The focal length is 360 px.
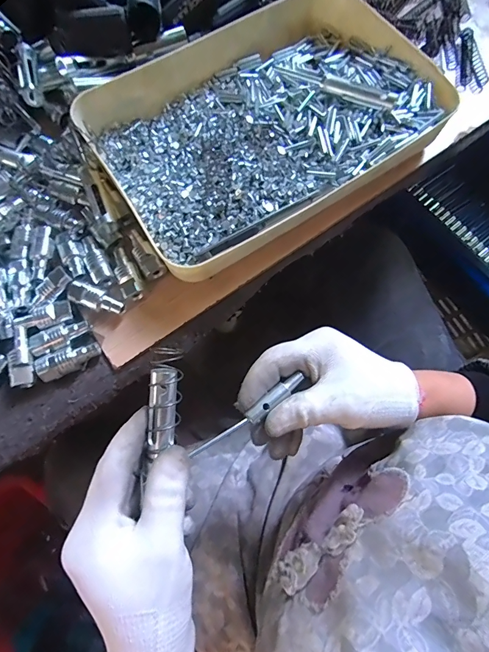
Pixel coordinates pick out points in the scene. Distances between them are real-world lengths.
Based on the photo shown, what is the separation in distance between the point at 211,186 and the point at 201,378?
0.592 m

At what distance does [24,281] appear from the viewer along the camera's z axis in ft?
1.093

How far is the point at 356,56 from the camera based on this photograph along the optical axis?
15.60 inches

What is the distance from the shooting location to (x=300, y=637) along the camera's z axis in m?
0.205

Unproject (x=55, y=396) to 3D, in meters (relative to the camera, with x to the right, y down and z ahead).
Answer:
(-0.166, 0.061, 0.319)

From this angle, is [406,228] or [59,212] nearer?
[59,212]

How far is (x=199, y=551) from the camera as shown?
398 mm

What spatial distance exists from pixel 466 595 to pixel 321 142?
0.347 m

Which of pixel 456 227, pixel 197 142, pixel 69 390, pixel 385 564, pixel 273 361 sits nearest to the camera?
pixel 385 564

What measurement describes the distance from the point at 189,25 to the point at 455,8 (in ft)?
1.056

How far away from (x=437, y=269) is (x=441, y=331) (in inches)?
8.07

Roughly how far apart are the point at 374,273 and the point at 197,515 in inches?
15.40

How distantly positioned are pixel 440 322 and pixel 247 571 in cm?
38.8

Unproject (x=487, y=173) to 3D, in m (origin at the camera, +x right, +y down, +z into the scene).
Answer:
(0.457, -0.287, 0.684)

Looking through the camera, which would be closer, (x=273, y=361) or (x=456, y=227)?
(x=273, y=361)

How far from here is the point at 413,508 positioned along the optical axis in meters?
0.211

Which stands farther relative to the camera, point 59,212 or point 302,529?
point 59,212

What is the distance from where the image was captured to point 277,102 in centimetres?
37.7

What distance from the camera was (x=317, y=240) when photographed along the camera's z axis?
370 millimetres

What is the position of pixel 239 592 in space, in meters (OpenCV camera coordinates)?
(-0.005, 0.271, 0.380)

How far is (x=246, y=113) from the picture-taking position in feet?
1.233

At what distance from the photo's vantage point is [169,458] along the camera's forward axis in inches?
8.96

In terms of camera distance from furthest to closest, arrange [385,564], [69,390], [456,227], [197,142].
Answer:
[456,227] → [197,142] → [69,390] → [385,564]
